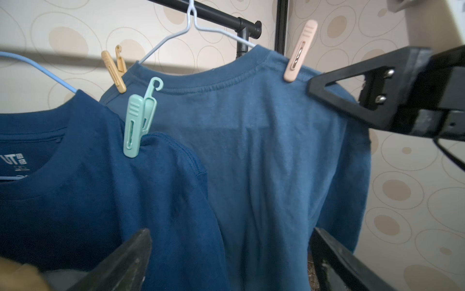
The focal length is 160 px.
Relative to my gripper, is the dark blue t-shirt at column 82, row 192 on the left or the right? left
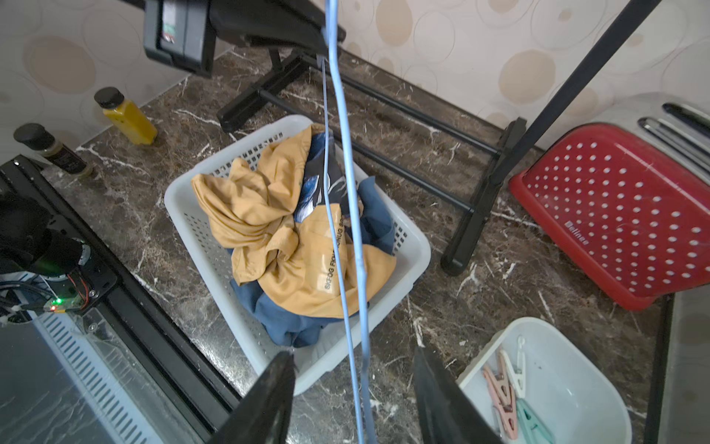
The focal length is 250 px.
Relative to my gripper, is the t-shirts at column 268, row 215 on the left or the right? left
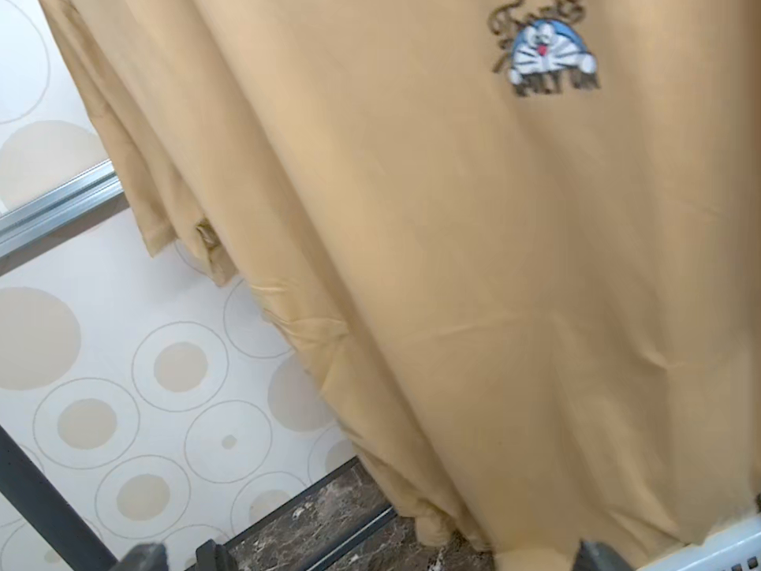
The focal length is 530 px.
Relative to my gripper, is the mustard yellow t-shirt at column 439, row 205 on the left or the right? right
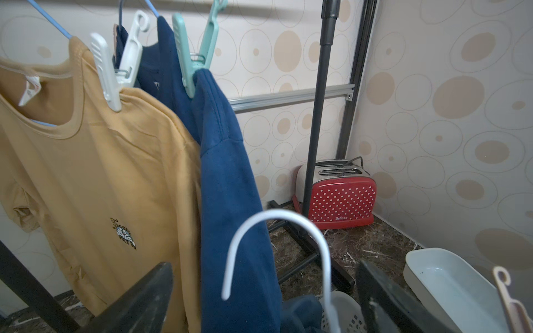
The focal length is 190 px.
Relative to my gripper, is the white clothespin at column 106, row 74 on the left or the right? left
